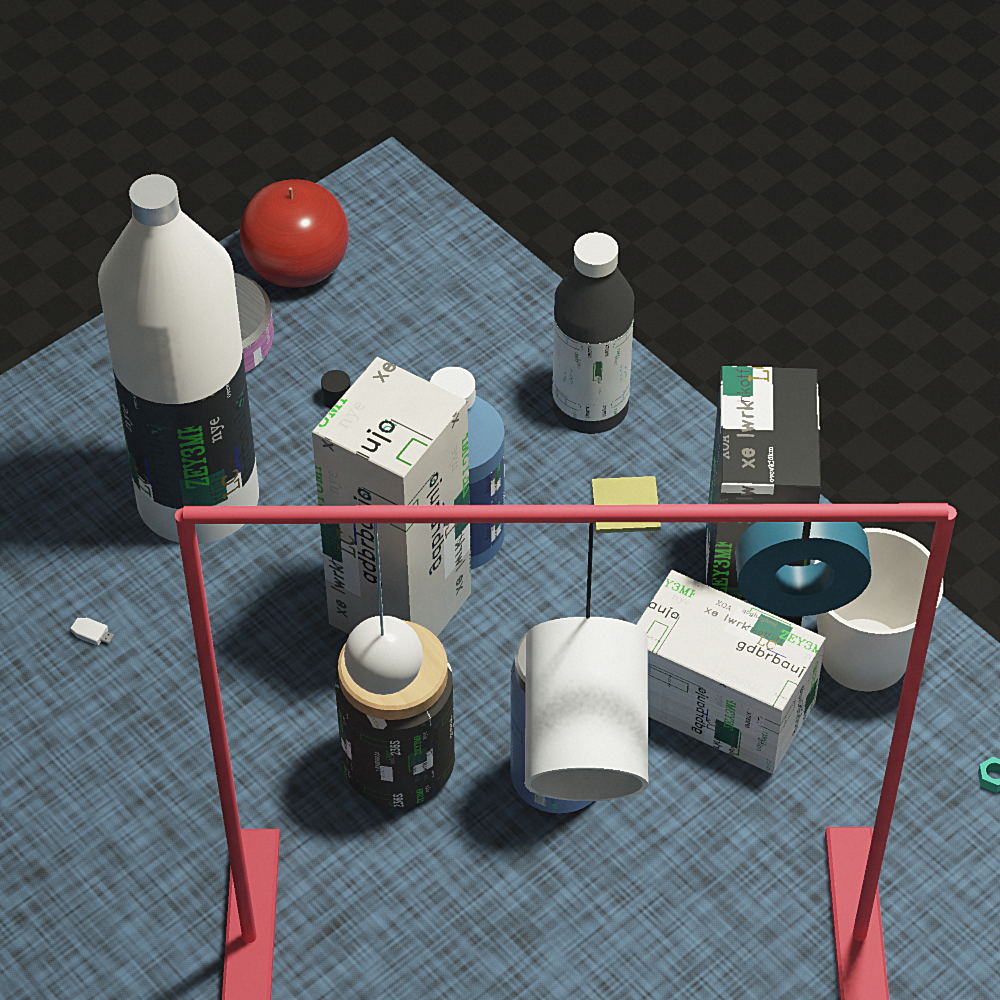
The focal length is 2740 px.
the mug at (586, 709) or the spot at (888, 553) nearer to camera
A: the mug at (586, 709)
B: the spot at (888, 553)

A

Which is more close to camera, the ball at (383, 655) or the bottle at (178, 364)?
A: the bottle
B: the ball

B

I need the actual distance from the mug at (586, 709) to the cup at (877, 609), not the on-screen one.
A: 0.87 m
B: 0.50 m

B

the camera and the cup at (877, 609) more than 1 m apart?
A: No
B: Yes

B

